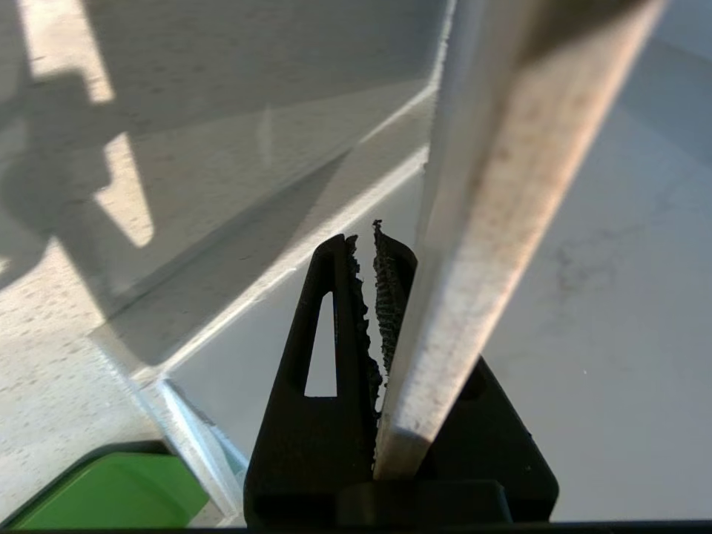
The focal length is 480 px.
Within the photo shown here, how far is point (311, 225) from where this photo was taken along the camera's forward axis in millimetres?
336

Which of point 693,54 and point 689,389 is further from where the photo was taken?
point 693,54

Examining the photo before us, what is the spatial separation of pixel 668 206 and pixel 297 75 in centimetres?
30.6

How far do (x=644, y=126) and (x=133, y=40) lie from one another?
17.23 inches

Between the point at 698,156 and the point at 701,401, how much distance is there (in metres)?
0.236

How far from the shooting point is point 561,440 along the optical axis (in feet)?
0.906

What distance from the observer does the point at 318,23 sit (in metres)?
0.279

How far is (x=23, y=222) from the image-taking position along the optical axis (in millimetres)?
200

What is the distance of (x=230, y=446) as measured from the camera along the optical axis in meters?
0.261

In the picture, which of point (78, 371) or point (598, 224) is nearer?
point (78, 371)

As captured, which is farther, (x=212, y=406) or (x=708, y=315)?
(x=708, y=315)

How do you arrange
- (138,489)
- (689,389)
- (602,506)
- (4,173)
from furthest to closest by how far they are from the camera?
(138,489) > (689,389) > (602,506) > (4,173)

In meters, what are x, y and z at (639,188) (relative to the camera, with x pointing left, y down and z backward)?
(-0.228, -0.064, -0.402)

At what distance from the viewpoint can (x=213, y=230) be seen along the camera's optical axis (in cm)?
31.3

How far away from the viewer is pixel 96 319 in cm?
27.3

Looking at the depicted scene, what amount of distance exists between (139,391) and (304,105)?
0.207 m

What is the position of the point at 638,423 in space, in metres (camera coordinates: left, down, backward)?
(-0.162, 0.090, -0.286)

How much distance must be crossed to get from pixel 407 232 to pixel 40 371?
0.250 metres

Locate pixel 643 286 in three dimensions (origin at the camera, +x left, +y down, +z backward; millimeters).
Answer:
(-198, 14, -344)

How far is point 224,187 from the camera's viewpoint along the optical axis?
0.297 metres

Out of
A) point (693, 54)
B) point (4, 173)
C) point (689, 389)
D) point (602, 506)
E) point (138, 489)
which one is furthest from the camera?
point (693, 54)

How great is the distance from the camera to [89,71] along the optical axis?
0.613 ft

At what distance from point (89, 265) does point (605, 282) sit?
0.330 metres
